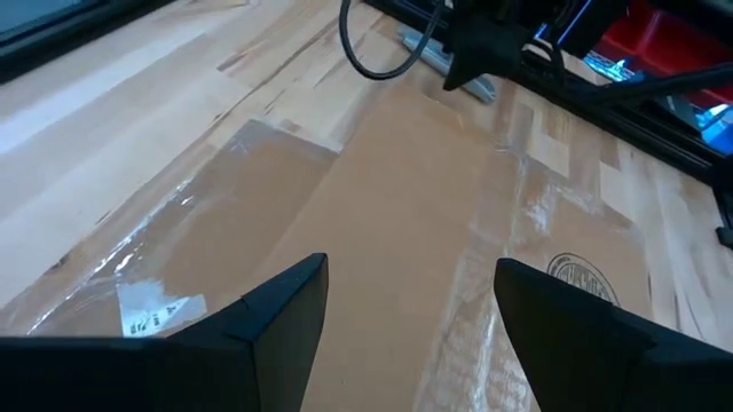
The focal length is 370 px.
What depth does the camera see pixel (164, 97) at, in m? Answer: 0.326 meters
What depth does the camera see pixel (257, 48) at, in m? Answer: 0.400 meters
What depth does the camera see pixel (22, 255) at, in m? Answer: 0.226 meters
